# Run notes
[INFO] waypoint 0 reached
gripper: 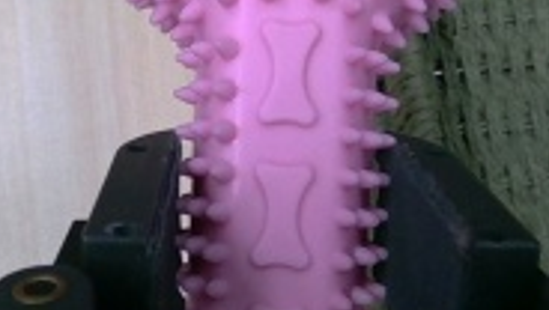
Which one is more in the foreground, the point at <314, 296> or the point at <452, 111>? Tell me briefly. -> That's the point at <314, 296>.
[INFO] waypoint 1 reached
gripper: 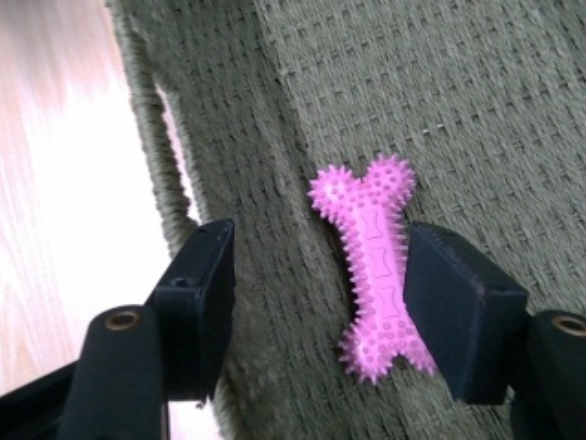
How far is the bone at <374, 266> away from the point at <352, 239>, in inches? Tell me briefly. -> Best guess: 0.7 inches.
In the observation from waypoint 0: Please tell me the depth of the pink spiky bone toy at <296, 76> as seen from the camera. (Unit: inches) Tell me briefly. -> Looks like 3.1 inches.
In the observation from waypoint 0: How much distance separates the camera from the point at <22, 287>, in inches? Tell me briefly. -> Roughly 2.5 inches from the viewpoint.
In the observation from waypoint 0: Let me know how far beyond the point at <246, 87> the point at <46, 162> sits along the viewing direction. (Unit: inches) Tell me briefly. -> It's 7.9 inches deeper.
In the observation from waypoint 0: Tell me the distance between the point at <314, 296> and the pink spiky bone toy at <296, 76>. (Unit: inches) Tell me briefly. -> Approximately 1.0 inches.
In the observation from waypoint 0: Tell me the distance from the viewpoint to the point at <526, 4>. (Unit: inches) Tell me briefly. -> Depth: 11.6 inches.
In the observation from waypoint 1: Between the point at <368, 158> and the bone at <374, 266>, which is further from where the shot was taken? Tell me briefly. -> The point at <368, 158> is the farther one.
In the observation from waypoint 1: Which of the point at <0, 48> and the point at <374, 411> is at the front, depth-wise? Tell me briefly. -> Looks like the point at <374, 411>.
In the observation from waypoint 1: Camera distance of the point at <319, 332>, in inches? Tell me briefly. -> 9.1 inches, roughly.
